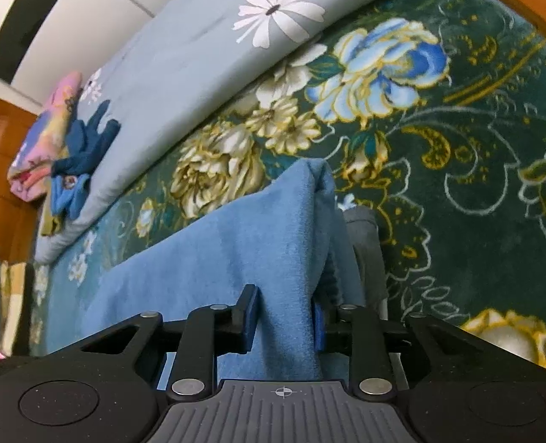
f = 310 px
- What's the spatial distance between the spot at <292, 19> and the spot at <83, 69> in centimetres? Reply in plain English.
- My estimate is 188.0 cm.
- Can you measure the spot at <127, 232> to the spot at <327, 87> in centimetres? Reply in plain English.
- About 49.1 cm, straight-line.
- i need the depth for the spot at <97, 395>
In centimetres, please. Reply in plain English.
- About 4.7 cm from the camera.
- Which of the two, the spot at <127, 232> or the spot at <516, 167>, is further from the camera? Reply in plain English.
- The spot at <127, 232>.
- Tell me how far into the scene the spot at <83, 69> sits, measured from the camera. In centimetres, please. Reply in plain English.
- Roughly 162.9 cm.
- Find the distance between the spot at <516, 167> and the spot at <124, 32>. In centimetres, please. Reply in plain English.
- roughly 202.0 cm
